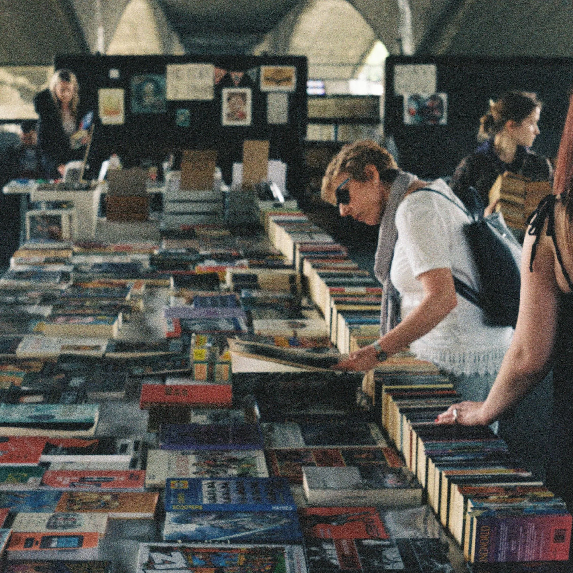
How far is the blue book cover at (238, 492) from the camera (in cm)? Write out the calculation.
Opposite edges: (164, 493), (291, 494)
Physical span ≈ 28.1 cm
Span in the image = √((291 - 164)² + (494 - 493)²) = 127 px
Focal length ≈ 790 px
Distance = focal length × physical span / span in the image = 790 × 28.1 / 127 = 174.8 cm
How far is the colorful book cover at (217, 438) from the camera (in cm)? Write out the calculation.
Opposite edges: (158, 436), (261, 436)
Physical span ≈ 26.7 cm
Span in the image = 261 - 158 = 103 px
Distance = focal length × physical span / span in the image = 790 × 26.7 / 103 = 204.8 cm
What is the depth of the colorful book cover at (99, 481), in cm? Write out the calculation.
Opposite edges: (41, 479), (144, 479)
Physical span ≈ 24.5 cm
Span in the image = 144 - 41 = 103 px
Distance = focal length × physical span / span in the image = 790 × 24.5 / 103 = 187.9 cm
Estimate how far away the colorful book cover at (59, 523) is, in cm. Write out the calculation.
Opposite edges: (14, 519), (106, 525)
Physical span ≈ 19.6 cm
Span in the image = √((106 - 14)² + (525 - 519)²) = 92 px
Distance = focal length × physical span / span in the image = 790 × 19.6 / 92 = 168.3 cm
